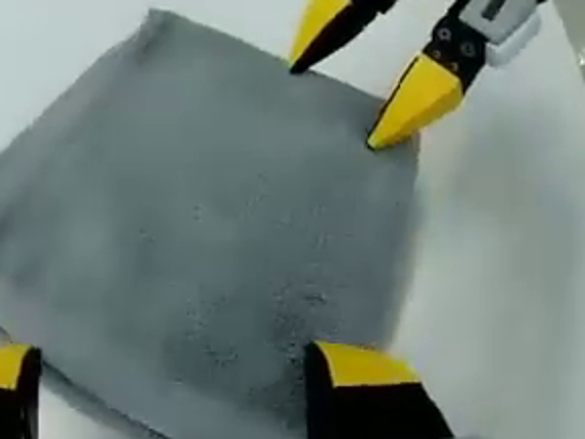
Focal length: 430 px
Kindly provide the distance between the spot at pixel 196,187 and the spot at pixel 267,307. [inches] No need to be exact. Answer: 2 inches
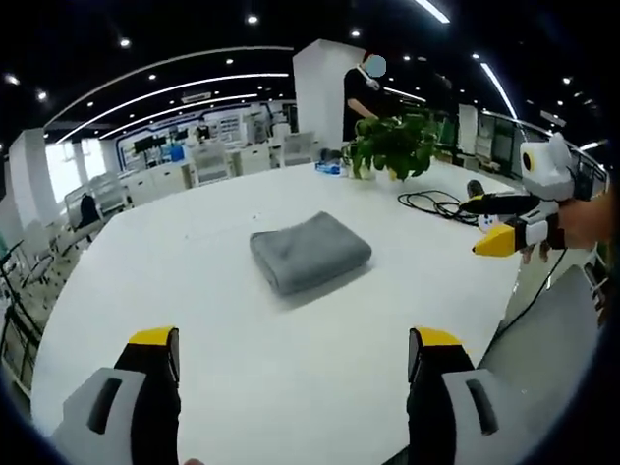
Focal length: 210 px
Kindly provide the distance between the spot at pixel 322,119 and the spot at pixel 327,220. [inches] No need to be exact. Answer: 136 inches
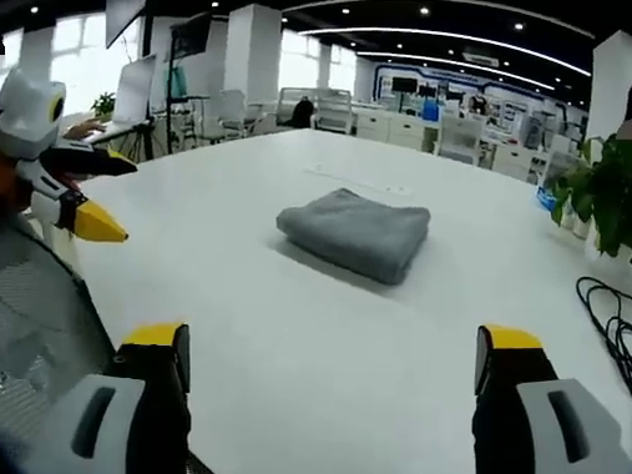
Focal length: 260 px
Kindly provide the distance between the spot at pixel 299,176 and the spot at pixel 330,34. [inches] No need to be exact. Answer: 264 inches
